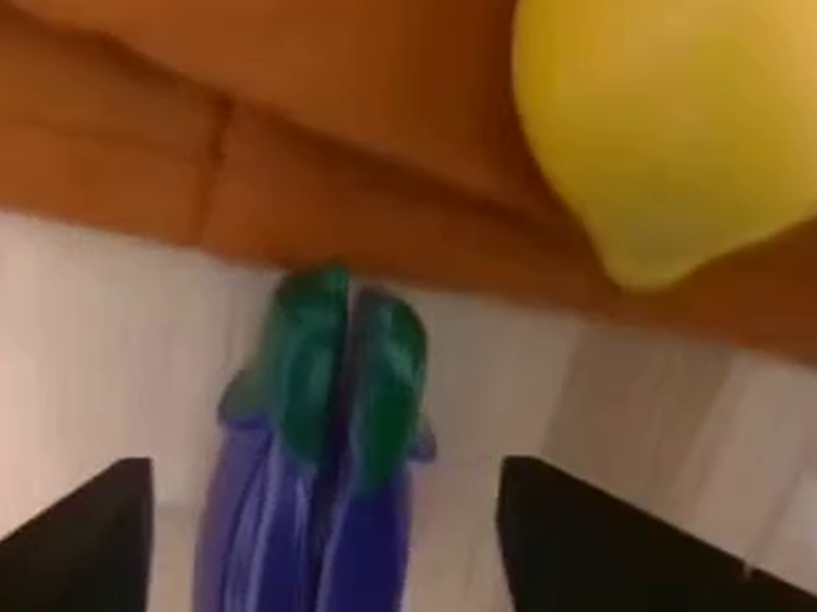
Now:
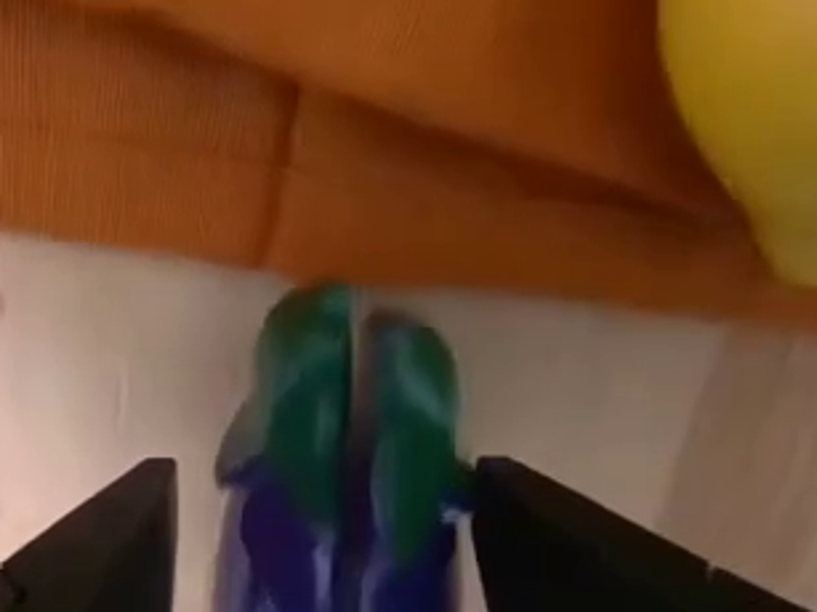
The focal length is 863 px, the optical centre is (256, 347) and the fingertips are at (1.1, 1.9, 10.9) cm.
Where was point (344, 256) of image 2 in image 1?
[269, 243]
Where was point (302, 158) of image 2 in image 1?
[232, 160]
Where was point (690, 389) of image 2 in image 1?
[557, 368]
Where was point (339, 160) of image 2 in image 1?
[264, 164]
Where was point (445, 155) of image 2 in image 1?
[352, 165]
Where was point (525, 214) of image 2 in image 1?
[417, 216]
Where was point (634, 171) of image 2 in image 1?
[500, 184]
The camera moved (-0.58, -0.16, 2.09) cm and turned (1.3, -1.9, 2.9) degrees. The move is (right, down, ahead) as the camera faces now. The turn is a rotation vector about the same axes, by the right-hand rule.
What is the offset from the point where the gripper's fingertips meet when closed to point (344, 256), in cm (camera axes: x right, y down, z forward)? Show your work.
Match in image 1: (269, 243)
Lens distortion: small
Corrected for the turn = (269, 243) rotated by (-1.3, 1.9, -2.9) degrees = (293, 261)
Disparity in x = 293 - 344 = -51 px
Pixels from centre = 293 - 256 = 37 px
Depth = (focal length * move right - pixels from centre * move ahead) / disparity = (863 * (-0.58) - 37 * 2.09) / (-51) = (-500.54 - 77.33) / (-51) = -577.87 / (-51) = 11.3 cm
Right of the camera = (x - centre x) * depth / focal length = (344 - 256) * 11.3 / 863 = 1.2 cm
Down from the camera = (y - centre y) * depth / focal length = (256 - 347) * 11.3 / 863 = -1.2 cm
From the fingertips = (right, down, depth) - fingertips = (1.2, -1.2, 11.3) - (1.1, 1.9, 10.9) = (0.1, -3.1, 0.4) cm
If I closed now, would that point be between the fingertips? no
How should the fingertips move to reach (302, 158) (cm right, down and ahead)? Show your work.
Match in image 1: (232, 160)
Lens distortion: small
Corrected for the turn = (232, 160) rotated by (-1.3, 1.9, -2.9) degrees = (252, 181)
Disparity in x = 252 - 302 = -50 px
Pixels from centre = 252 - 256 = -4 px
Depth = (focal length * move right - pixels from centre * move ahead) / disparity = (863 * (-0.58) - (-4) * 2.09) / (-50) = (-500.54 - (-8.36)) / (-50) = -492.18 / (-50) = 9.8 cm
Right of the camera = (x - centre x) * depth / focal length = (302 - 256) * 9.8 / 863 = 0.5 cm
Down from the camera = (y - centre y) * depth / focal length = (158 - 347) * 9.8 / 863 = -2.1 cm
From the fingertips = (right, down, depth) - fingertips = (0.5, -2.1, 9.8) - (1.1, 1.9, 10.9) = (-0.6, -4.0, -1.1) cm
If I closed now, would that point be between the fingertips? no
